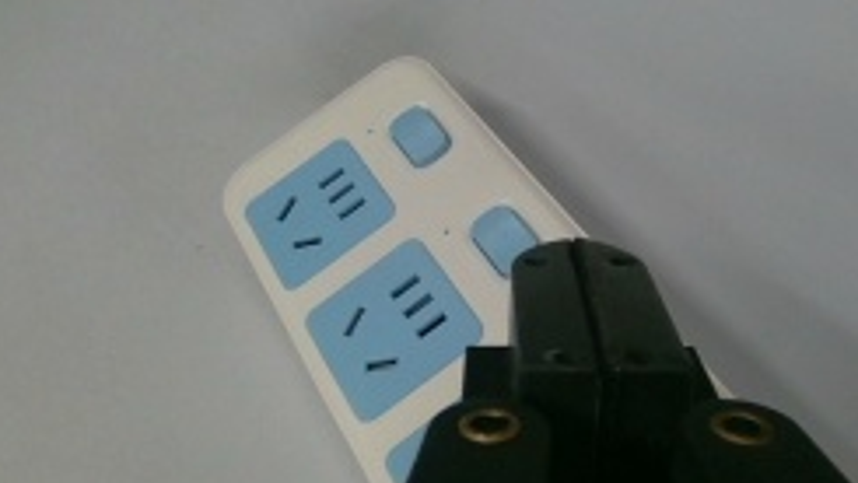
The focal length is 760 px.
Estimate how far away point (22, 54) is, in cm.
32.4
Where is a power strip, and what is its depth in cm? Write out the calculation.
Position in the image: (386, 208)
Endpoints: (298, 349), (531, 175)
Size in pixels = √((531 - 298)² + (349 - 175)²) = 291 px
Actual size ≈ 6.9 cm
Depth = focal length · actual size / size in pixels = 760 · 6.9 / 291 = 18.0 cm
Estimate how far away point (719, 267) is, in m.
0.189
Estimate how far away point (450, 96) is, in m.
0.203
